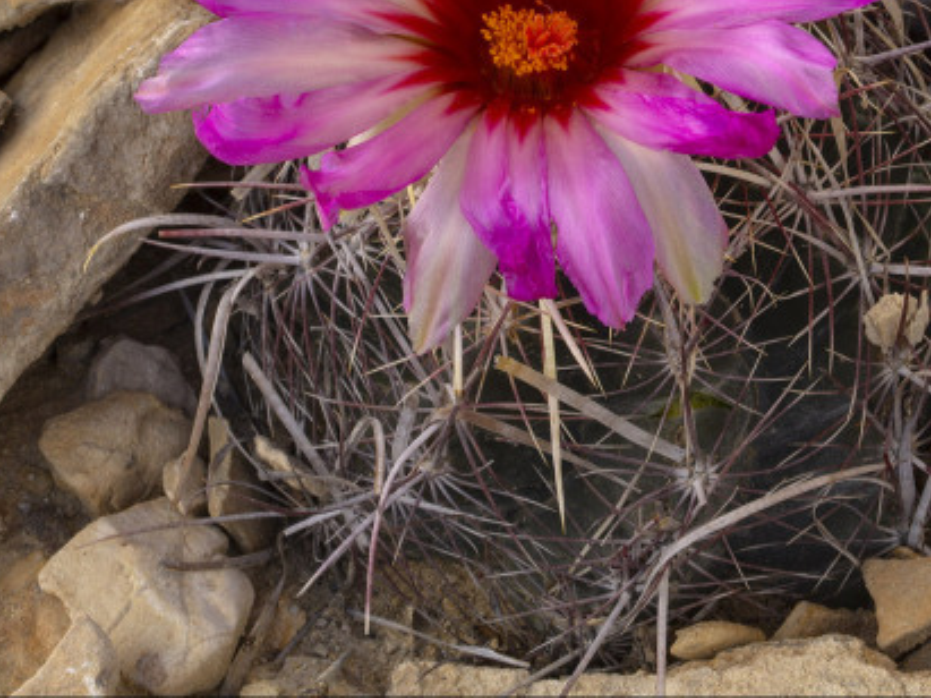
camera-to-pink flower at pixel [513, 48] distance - 10.5 inches.
